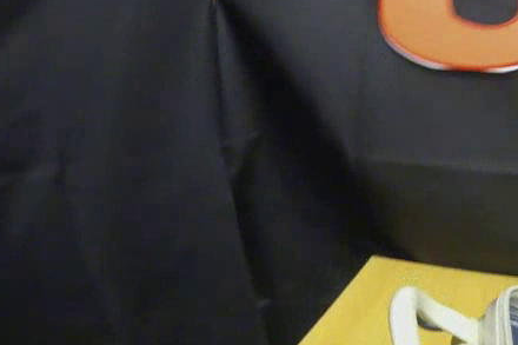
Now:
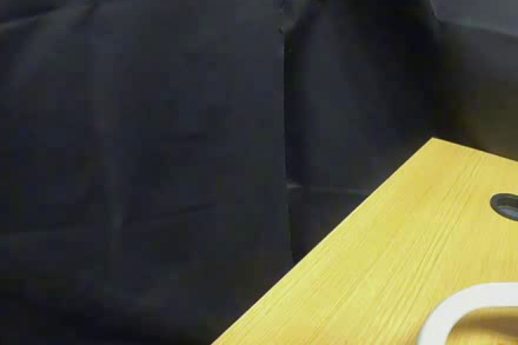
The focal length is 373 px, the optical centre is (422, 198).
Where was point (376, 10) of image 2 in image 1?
[302, 148]
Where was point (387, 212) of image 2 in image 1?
[330, 338]
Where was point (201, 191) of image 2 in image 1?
[188, 314]
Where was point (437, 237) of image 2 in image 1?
out of view
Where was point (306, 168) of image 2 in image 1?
[272, 288]
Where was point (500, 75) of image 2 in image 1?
[416, 196]
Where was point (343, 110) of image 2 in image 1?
[292, 237]
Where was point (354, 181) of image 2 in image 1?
[313, 294]
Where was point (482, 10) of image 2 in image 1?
[390, 140]
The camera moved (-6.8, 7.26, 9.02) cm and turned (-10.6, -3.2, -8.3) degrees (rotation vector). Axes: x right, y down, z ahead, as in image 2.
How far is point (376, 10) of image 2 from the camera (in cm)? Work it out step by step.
Same point in image 1: (302, 148)
Lens distortion: too large to triangulate
Depth ≈ 42.2 cm
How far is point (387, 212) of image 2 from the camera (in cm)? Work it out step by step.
Same point in image 1: (330, 338)
Lens distortion: too large to triangulate
Depth ≈ 30.7 cm
